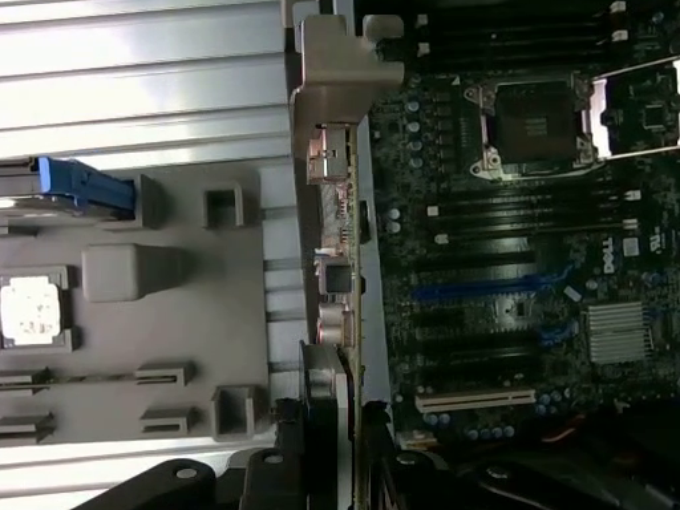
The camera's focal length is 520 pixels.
> How far away does the gpu at (332, 286) sit from the point where this was shot, in inches?
6.0 in
> Work out which of the spot at pixel (424, 249) and the spot at pixel (343, 349) is closer to the camera.
the spot at pixel (343, 349)
> What's the distance from my viewpoint to the spot at pixel (600, 7), in inches?
15.8 in
> In this picture, how far from the camera is the spot at pixel (114, 149), in inches?
15.6 in
> The spot at pixel (150, 148) is how far from the camera, in inches?
15.7 in
> Depth estimate for the spot at pixel (565, 426), please. I need it in inches.
14.5 in
> So how far away from us is the spot at pixel (534, 389) in this picture, in inches?
15.4 in
